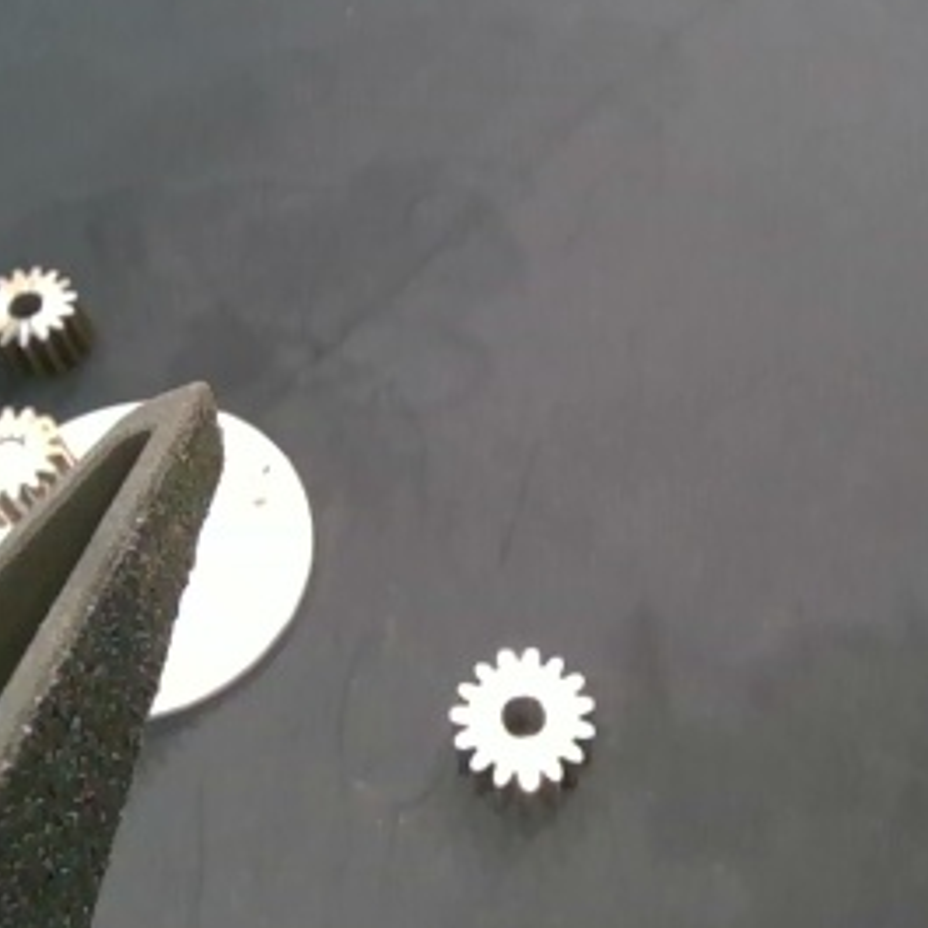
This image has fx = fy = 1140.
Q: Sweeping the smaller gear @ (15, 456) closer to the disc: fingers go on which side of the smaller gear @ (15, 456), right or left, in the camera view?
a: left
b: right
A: a
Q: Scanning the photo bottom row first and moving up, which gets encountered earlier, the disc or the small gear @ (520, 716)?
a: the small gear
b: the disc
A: a
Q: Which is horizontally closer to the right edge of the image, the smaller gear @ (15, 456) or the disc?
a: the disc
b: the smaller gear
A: a
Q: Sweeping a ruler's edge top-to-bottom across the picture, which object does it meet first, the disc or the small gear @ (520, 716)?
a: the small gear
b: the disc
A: b
